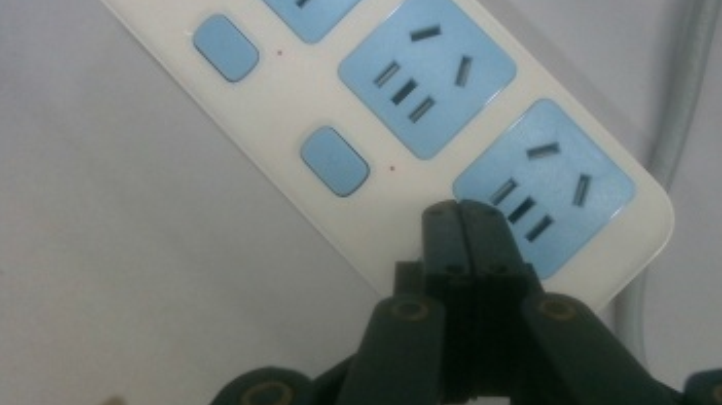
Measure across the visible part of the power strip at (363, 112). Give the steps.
True size ≈ 7.0 cm
Edges: (283, 190), (479, 2)
Apparent size = √((479 - 283)² + (190 - 2)²) = 272 px
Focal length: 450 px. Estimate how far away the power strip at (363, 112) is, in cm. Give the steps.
Distance from the camera = focal length · true size / apparent size = 450 · 7.0 / 272 = 11.6 cm
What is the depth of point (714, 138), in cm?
13.7
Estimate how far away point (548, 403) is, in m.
0.062
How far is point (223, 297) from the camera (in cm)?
14.7
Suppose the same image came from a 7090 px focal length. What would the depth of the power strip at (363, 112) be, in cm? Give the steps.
Distance from the camera = focal length · true size / apparent size = 7090 · 7.0 / 272 = 182.5 cm
